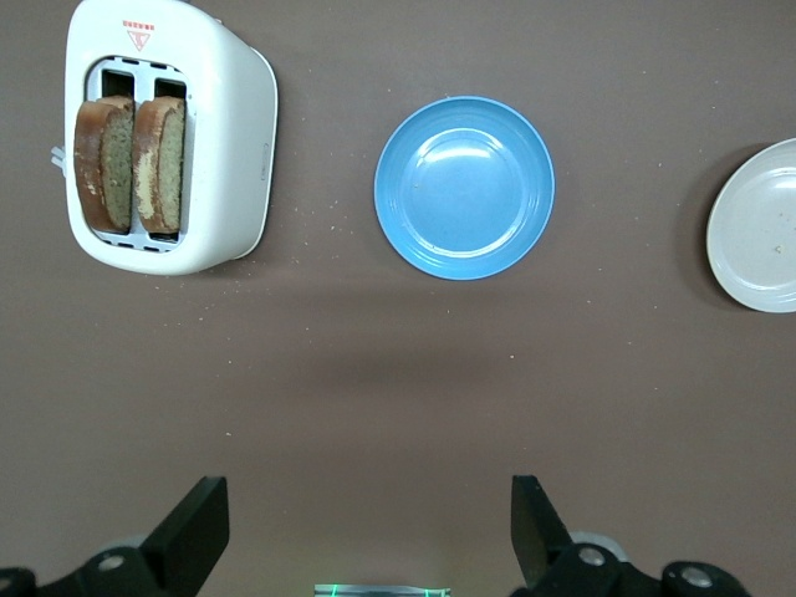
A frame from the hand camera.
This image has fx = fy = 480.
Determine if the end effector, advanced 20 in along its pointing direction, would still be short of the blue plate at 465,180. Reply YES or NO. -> NO
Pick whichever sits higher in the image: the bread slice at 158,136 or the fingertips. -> The bread slice at 158,136 is higher in the image.
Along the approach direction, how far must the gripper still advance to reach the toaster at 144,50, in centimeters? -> Approx. 22.8 cm.
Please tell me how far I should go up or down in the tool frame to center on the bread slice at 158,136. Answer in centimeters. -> Move the gripper 16.8 cm up.
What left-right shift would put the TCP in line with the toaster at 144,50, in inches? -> My estimate is 7.5 in left.
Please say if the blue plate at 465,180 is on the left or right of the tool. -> I'm going with right.
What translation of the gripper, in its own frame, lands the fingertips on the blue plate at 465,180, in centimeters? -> Shift 8.1 cm right, 16.7 cm up and 39.7 cm forward.
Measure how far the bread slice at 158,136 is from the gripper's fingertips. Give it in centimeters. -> About 31.0 cm straight-line.
